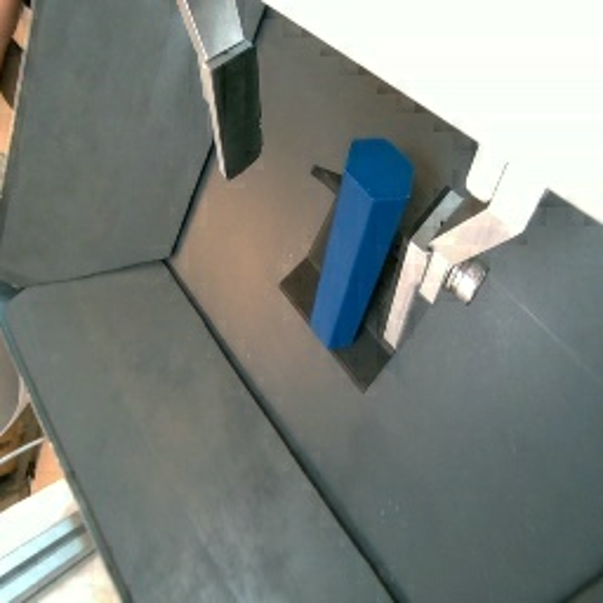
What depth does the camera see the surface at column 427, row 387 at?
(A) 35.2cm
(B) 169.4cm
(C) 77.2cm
A
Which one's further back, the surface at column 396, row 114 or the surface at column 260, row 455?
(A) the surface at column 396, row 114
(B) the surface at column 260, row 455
B
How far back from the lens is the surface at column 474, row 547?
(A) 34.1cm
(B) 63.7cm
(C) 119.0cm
A
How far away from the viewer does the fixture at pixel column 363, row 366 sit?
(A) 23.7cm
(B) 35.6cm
B
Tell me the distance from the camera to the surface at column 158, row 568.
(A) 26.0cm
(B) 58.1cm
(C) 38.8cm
C
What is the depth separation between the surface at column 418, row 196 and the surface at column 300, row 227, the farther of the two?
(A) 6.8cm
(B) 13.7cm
A
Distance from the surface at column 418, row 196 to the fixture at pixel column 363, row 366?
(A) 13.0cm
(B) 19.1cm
A
